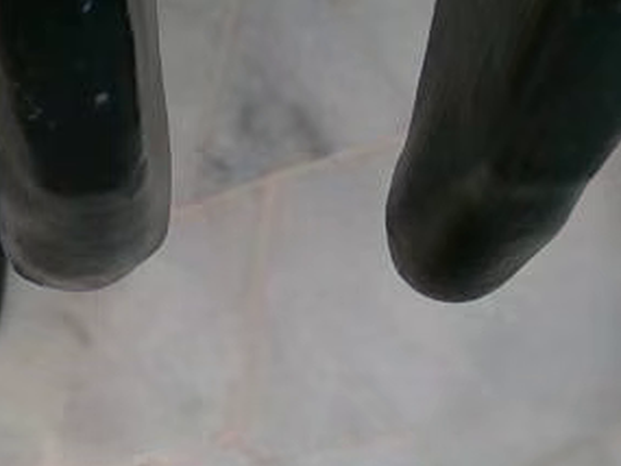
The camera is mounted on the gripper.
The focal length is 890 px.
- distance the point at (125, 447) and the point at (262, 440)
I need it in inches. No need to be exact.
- I'd say 4 inches.
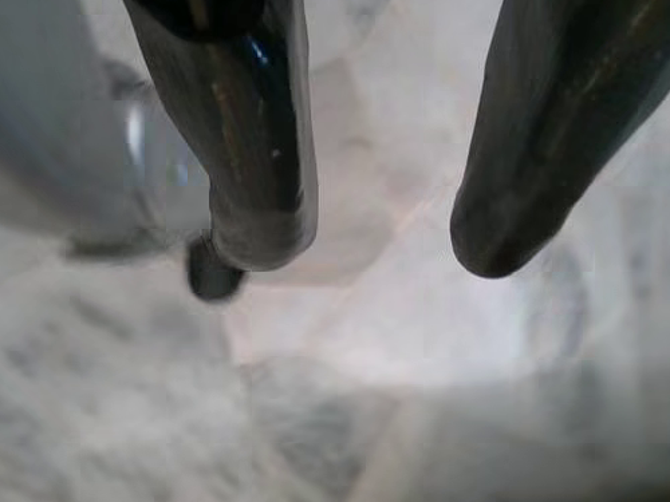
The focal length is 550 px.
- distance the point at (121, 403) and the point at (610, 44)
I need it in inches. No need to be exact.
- I'd say 26 inches.
